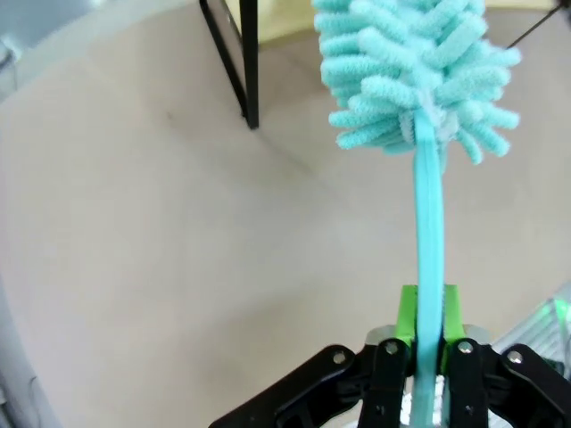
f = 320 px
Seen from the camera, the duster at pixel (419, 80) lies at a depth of 11 centimetres.
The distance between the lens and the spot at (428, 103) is 11 centimetres.
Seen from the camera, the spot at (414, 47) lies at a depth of 11 centimetres.
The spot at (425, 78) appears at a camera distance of 11 centimetres.
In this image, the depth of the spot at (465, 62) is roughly 11 centimetres.
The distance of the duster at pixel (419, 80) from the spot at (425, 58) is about 1 centimetre.
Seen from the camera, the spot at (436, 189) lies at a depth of 11 centimetres.
